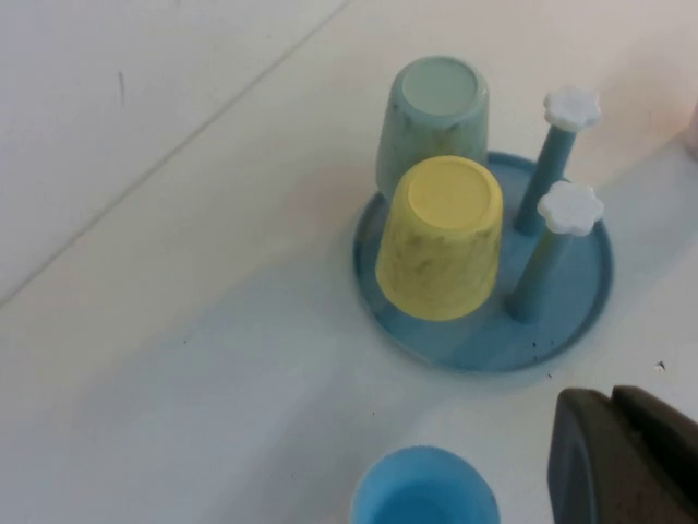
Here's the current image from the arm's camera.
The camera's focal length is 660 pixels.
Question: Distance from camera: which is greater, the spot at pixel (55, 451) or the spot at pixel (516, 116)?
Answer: the spot at pixel (516, 116)

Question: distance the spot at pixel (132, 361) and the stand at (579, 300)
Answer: 327 mm

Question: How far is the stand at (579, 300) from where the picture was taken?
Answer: 478 mm

